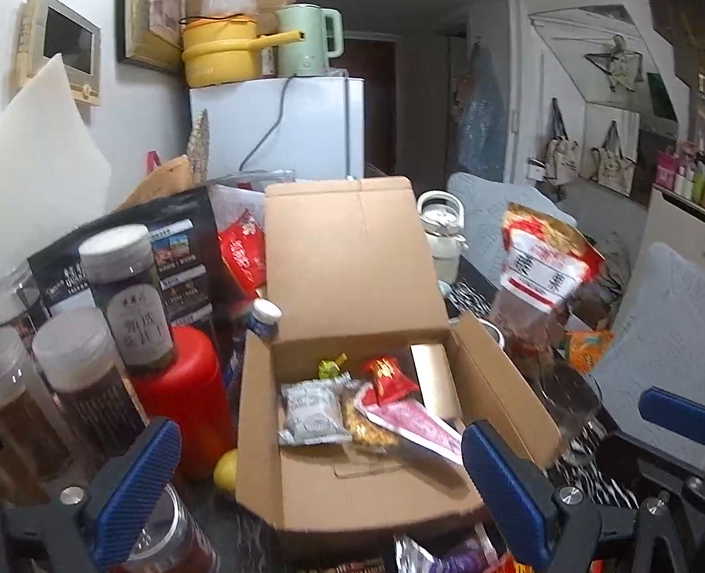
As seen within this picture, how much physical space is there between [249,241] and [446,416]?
1.296ft

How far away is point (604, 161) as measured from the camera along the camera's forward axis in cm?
188.3

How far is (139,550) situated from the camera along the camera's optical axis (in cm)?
16.1

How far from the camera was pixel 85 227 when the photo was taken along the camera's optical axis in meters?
0.271

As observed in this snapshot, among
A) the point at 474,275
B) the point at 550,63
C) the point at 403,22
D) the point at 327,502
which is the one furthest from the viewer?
the point at 403,22

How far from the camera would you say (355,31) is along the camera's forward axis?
3047mm

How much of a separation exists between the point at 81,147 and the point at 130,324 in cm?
35.9

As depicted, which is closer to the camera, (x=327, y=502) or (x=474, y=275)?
(x=327, y=502)

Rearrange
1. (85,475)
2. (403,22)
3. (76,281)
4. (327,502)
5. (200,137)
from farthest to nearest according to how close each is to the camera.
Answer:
(403,22), (200,137), (327,502), (76,281), (85,475)

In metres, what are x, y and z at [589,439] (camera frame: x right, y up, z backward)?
(0.335, -0.198, -0.376)

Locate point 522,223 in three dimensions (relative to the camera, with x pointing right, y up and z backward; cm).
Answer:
(25.1, 9.6, -47.6)

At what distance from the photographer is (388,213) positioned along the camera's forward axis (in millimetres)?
516

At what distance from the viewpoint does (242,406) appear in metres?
0.285

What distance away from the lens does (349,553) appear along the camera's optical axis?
25.1 centimetres

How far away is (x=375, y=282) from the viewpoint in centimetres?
46.2

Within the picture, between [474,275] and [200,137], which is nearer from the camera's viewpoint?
[200,137]

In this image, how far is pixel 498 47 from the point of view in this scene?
169.3cm

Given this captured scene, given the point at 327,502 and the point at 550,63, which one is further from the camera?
the point at 550,63

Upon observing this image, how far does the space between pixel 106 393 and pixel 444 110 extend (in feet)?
10.922

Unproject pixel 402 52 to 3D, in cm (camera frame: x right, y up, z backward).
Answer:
(58.6, 250.7, -317.4)

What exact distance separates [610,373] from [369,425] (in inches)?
25.50

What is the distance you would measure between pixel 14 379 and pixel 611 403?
0.960m

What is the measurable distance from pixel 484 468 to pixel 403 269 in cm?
39.4
